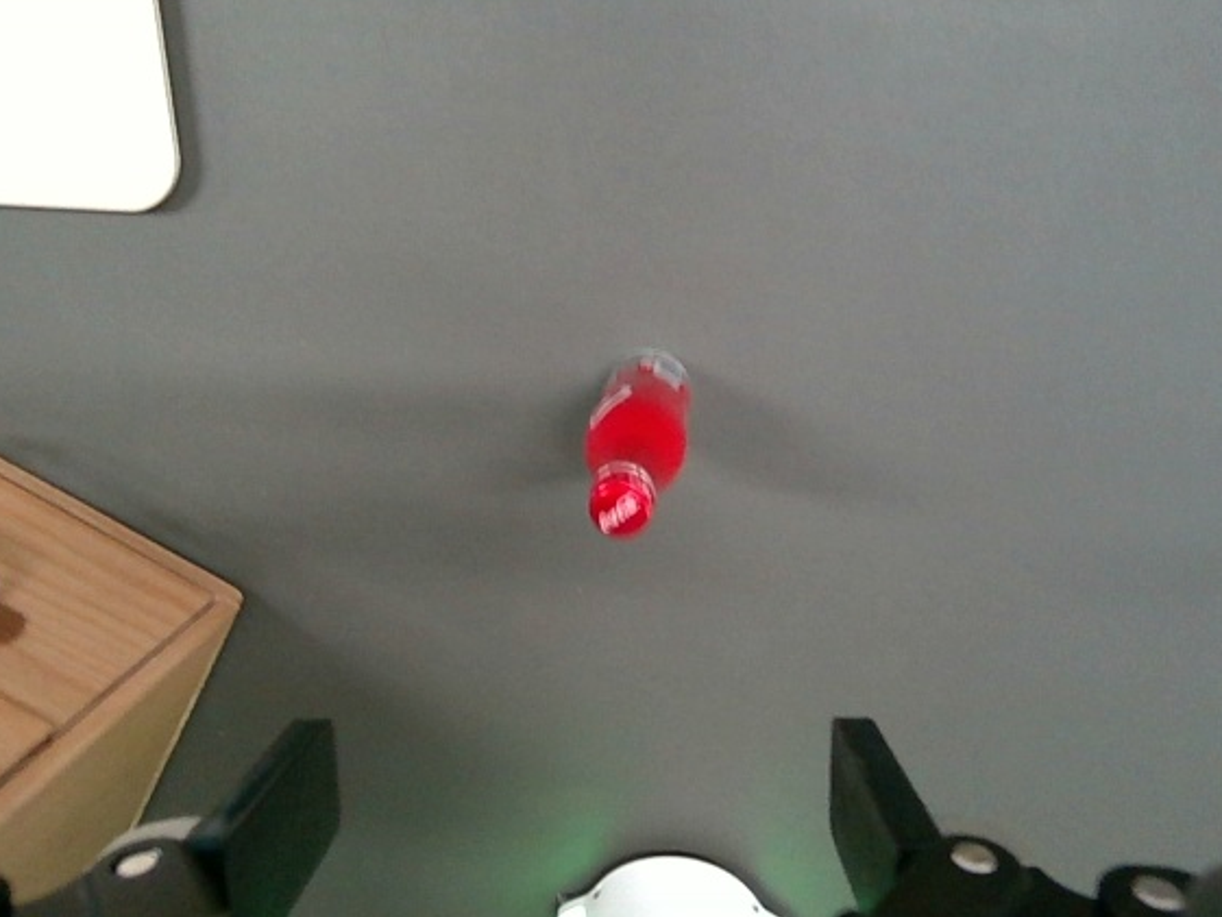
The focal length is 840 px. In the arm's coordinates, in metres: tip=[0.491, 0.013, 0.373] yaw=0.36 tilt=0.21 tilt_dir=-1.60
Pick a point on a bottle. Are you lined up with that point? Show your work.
Bottle: pixel (639, 425)
Where the gripper would land: (662, 334)
Error right in the image ≈ -0.005 m
Error up in the image ≈ -0.016 m
Image right, in the arm's axes = (cos(yaw), sin(yaw)) = (cos(0.36), sin(0.36)) = (0.936, 0.352)
Image up, in the arm's axes = (-sin(yaw), cos(yaw)) = (-0.352, 0.936)
Move = error right × image right + error up × image up = -0.005 × (0.936, 0.352) + (-0.016) × (-0.352, 0.936) = (0.001, -0.017) m
Target = tip + move = (0.491, 0.013) + (0.001, -0.017) = (0.492, -0.004) m
Distance to move = √(0.001² + (-0.017)²) = 0.017 m
Lined up (within 0.02 m)? 0.017 < 0.02, so yes
